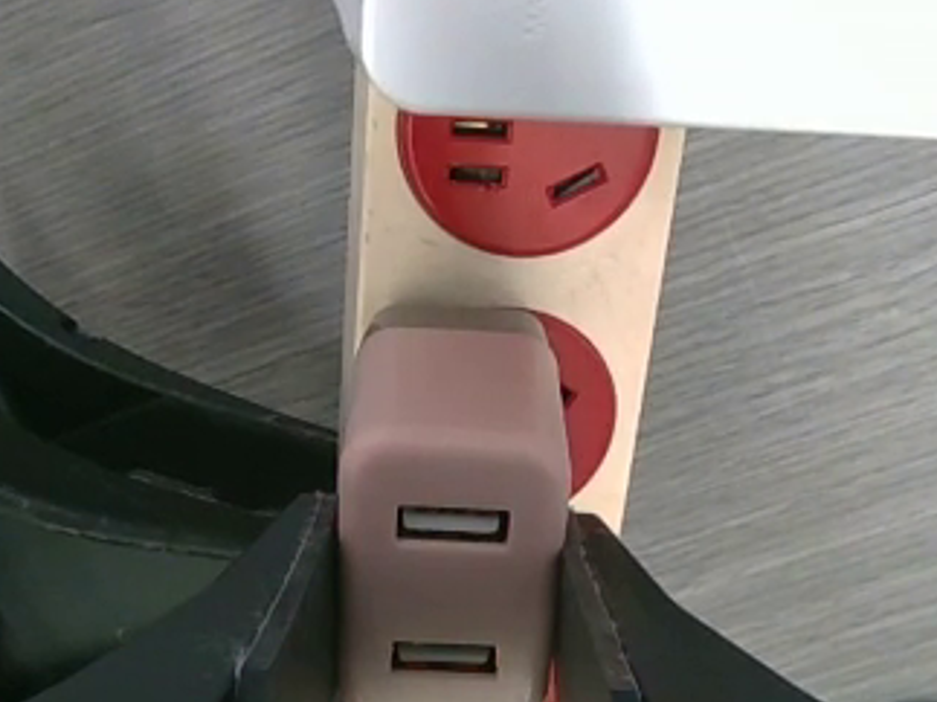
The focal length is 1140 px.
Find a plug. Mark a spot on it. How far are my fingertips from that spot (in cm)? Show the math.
Where the fingertips would meet: at (450, 530), depth ≈ 14.9 cm
Plug: at (451, 445), depth ≈ 12.2 cm
Forward = object depth − fingertip depth = 12.2 − 14.9 = -2.7 cm
Right of the fingertips ≈ 0.1 cm
Down from the fingertips ≈ -1.2 cm
Distance = √(forward² + right² + down²) = √((-2.7)² + 0.1² + (-1.2)²) = 3.0 cm
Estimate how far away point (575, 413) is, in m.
0.17
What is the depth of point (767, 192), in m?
0.26
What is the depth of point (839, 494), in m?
0.26
